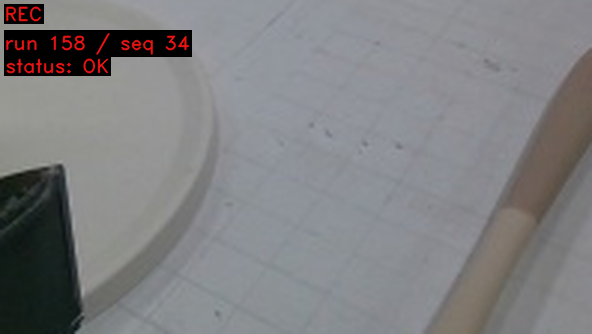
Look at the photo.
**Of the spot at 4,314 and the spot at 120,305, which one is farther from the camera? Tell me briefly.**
The spot at 120,305, I'd say.

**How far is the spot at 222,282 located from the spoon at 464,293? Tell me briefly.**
Somewhere around 3.3 inches.

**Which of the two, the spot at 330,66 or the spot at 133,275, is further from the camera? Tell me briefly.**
The spot at 330,66 lies farther out.

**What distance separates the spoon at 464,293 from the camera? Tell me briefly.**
Looks like 8.6 inches.

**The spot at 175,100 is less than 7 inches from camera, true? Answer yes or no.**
No.

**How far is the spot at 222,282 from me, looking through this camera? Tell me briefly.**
Around 8.8 inches.

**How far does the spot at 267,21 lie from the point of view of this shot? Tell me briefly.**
13.5 inches or so.

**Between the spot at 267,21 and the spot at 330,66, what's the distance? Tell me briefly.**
Straight line: 2.0 inches.

